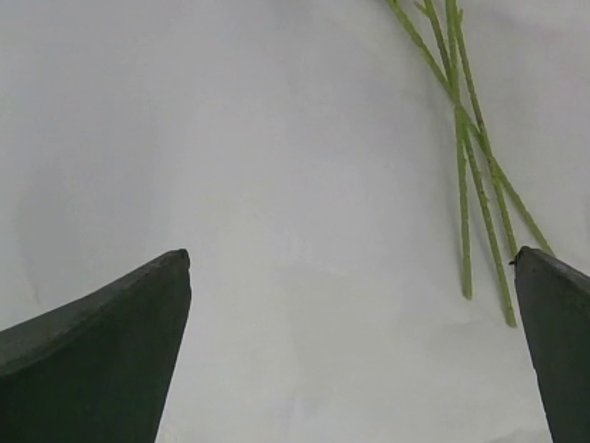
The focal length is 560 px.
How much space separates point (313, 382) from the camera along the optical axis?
1.103 feet

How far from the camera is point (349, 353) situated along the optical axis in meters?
0.34

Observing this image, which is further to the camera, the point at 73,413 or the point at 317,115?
the point at 317,115

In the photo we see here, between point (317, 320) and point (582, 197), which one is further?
point (582, 197)

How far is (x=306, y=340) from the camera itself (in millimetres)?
339

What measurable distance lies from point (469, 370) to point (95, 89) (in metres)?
0.29

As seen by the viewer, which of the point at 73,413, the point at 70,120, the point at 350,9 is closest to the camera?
the point at 73,413

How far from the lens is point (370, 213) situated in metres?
0.36

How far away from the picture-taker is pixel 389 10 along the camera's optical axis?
0.39 metres

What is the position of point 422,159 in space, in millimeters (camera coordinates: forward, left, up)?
(373, -87, 42)

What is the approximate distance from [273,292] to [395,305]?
3.08 inches

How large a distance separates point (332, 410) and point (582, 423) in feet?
0.80

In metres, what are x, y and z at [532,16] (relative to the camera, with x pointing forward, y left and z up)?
(0.411, -0.185, 0.161)

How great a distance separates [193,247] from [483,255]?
0.626ft

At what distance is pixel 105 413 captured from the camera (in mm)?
106

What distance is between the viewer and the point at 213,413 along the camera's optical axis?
32.3 centimetres

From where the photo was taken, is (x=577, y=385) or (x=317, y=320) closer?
(x=577, y=385)

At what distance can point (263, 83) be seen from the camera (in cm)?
35.7

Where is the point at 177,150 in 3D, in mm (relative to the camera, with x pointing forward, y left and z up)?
(340, 69, 42)

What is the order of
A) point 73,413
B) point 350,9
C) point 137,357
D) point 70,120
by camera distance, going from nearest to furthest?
point 73,413 < point 137,357 < point 70,120 < point 350,9

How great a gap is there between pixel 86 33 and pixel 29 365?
30.0 cm

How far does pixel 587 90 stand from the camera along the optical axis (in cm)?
41.2

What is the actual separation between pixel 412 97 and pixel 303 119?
3.15 inches
